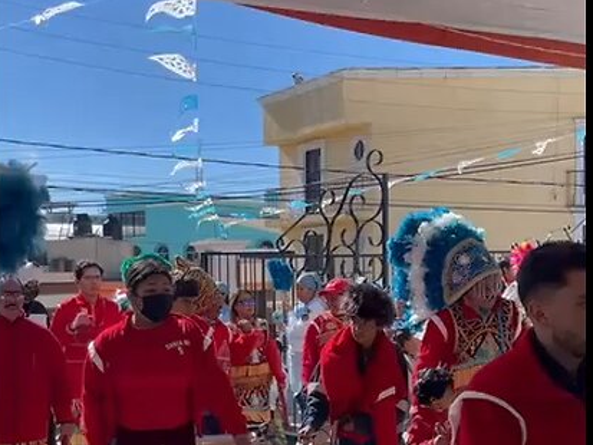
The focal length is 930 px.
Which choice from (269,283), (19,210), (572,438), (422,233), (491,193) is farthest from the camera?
(491,193)

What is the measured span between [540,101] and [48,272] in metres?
11.9

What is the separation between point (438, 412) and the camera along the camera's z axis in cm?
503

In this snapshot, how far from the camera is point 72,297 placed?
878 cm

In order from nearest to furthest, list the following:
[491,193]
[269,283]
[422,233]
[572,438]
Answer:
[572,438] → [422,233] → [269,283] → [491,193]

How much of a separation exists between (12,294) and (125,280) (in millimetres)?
988

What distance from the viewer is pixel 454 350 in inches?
188

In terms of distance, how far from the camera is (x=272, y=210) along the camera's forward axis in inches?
809

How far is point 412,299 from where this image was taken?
5.26 m

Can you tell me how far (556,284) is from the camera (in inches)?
78.7

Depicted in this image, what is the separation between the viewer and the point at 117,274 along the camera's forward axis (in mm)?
20529

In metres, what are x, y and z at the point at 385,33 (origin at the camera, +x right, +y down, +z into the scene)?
(0.32, -0.68, 3.50)

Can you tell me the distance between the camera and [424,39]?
11.9ft

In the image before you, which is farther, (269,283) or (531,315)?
(269,283)

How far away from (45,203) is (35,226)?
0.53 feet

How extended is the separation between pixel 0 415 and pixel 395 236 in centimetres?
255

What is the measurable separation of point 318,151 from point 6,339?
19.7 meters

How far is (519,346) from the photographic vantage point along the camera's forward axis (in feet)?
6.67

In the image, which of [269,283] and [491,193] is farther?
[491,193]

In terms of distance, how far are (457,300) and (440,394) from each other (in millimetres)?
2041

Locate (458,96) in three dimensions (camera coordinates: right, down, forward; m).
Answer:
(3.86, -2.95, 22.73)

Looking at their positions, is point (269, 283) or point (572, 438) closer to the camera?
point (572, 438)

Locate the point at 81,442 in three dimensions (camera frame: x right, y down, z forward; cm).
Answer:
(-164, 167, 697)
